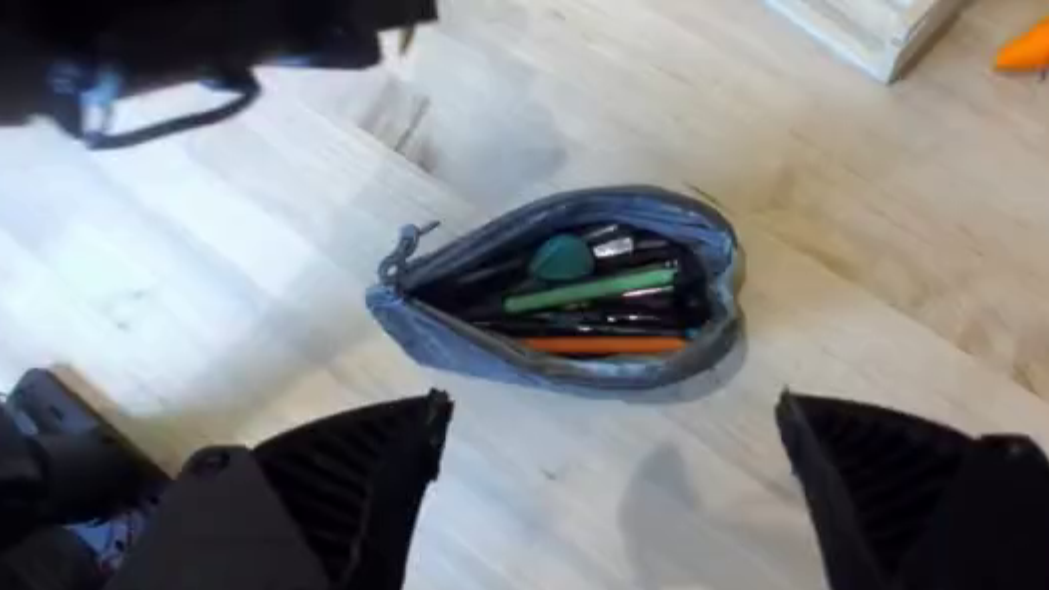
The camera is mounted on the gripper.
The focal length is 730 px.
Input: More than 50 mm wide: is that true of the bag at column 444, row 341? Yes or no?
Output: yes
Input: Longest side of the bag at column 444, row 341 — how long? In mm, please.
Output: 218 mm
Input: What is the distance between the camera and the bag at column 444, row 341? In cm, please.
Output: 44.7 cm
